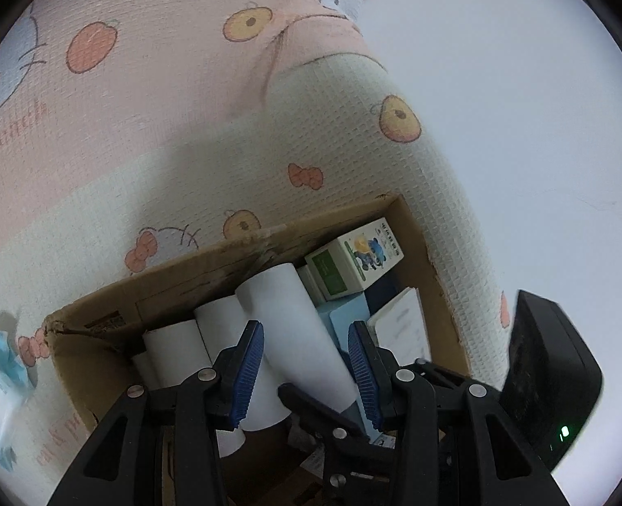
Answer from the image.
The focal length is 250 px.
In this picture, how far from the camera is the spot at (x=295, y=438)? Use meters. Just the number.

0.236

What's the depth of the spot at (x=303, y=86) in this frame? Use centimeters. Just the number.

24.4

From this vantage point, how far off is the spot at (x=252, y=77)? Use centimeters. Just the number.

27.6

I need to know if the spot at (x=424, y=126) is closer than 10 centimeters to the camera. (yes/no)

no

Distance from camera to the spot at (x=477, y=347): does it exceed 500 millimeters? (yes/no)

no

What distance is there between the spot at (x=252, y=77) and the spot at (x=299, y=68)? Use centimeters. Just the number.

8.4

